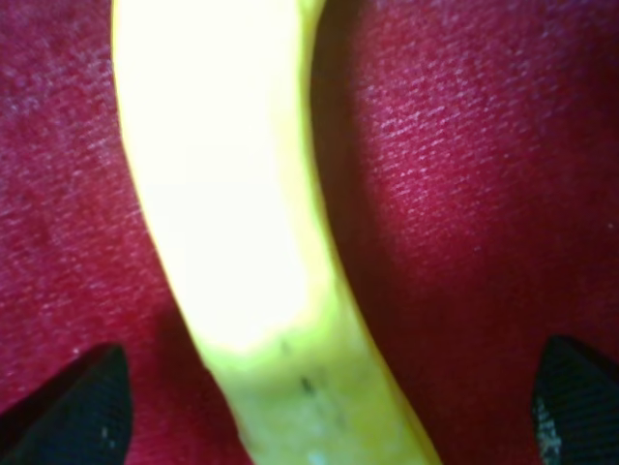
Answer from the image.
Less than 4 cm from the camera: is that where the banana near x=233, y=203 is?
No
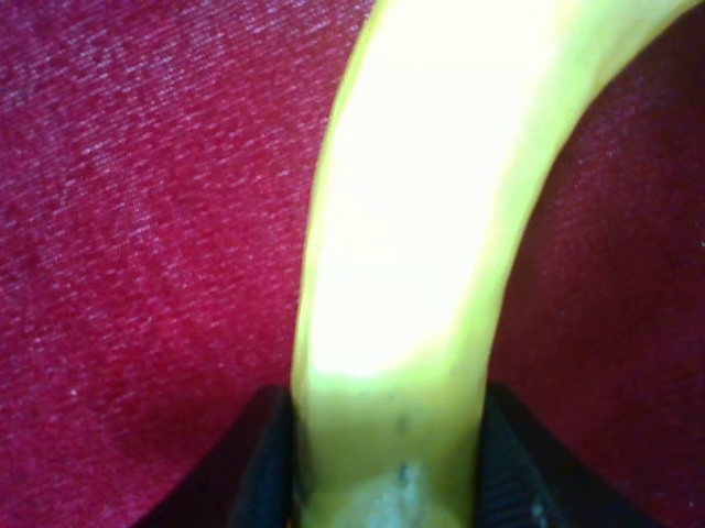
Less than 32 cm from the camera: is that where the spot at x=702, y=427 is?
Yes
